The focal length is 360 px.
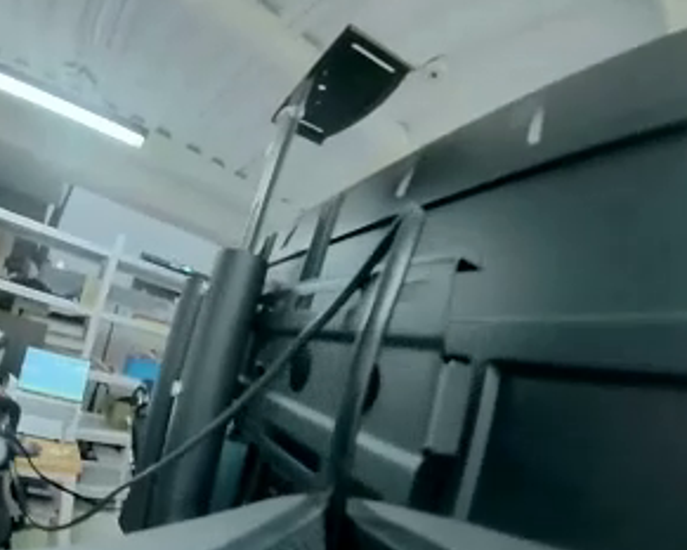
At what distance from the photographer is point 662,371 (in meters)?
0.129

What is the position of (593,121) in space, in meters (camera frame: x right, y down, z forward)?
(0.181, -0.115, 0.222)

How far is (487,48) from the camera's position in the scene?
156.3 centimetres

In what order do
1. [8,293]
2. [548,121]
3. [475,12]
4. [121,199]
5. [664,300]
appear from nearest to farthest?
[664,300]
[548,121]
[475,12]
[8,293]
[121,199]

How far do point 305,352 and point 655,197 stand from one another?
224 millimetres

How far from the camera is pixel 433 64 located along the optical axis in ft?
5.649

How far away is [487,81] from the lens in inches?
68.91

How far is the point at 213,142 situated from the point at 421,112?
5.442ft

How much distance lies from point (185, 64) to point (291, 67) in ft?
2.512

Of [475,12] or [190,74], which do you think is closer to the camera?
[475,12]

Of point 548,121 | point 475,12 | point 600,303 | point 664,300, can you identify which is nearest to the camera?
point 664,300

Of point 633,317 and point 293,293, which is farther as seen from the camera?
point 293,293

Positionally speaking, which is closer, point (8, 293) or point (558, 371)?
point (558, 371)

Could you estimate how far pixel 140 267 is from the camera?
7.810ft

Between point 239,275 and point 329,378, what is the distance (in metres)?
0.158

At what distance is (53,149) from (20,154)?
298 millimetres

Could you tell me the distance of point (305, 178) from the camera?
9.847 feet

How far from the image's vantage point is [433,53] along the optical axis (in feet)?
5.481

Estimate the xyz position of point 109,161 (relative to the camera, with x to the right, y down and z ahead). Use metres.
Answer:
(-2.061, -1.044, 2.783)

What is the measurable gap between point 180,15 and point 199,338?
2.112 m

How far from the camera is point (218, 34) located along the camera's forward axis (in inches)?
67.67

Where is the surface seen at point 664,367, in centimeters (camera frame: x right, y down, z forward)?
(14.8, 3.9, 12.8)

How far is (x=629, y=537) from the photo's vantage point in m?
0.111
